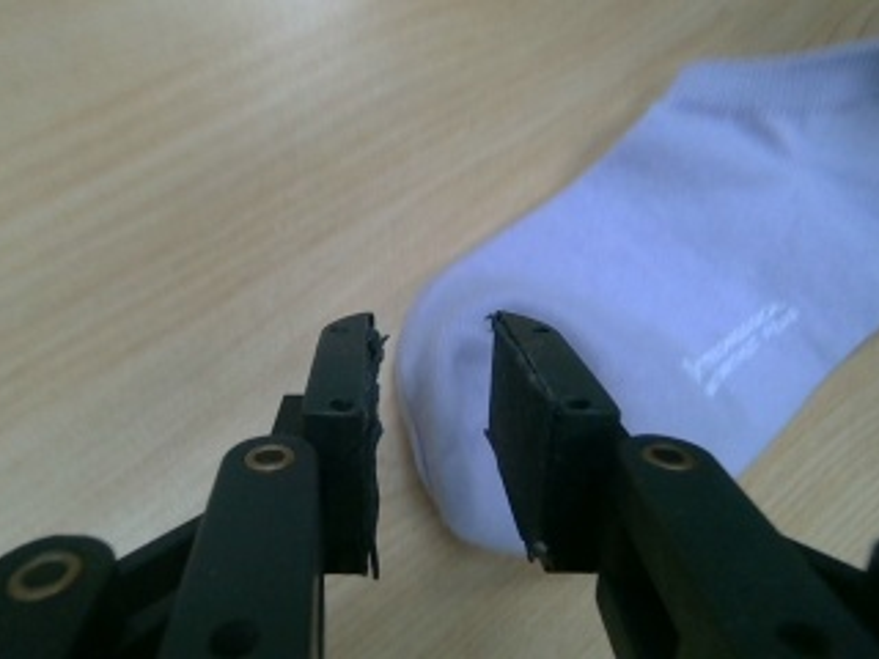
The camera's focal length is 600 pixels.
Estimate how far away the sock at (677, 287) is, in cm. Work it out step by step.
Physical size ≈ 8.4 cm
Endpoints: (588, 174), (785, 422)
Size in the image = √((785 - 588)² + (422 - 174)²) = 317 px
Distance from the camera = focal length × physical size / size in the image = 600 × 8.4 / 317 = 15.9 cm
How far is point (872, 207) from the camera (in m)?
0.169
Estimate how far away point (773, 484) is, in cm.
14.5
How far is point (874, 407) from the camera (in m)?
0.156
